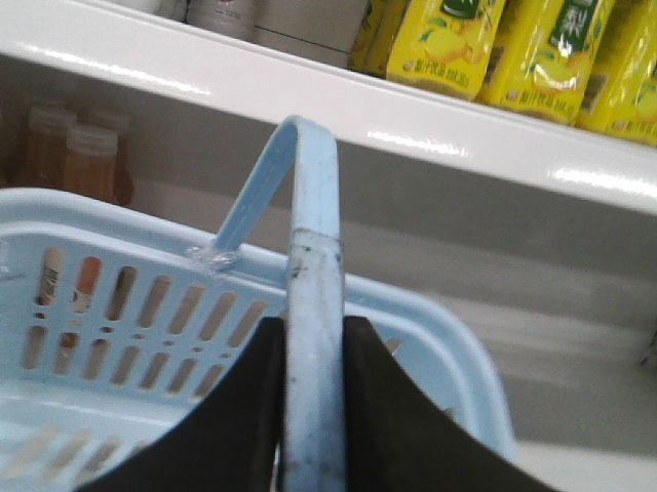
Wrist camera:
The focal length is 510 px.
Next, the distance between the point at <98, 73> and the basket at <123, 338>. Roughly is fine. 0.15 m
How much extra depth does the point at <576, 433> have over the basket at <123, 338>? Roughly is fine. 0.25 m
Is the point at <55, 159> nearer the camera than the point at <98, 73>, or is it the reverse? The point at <98, 73>
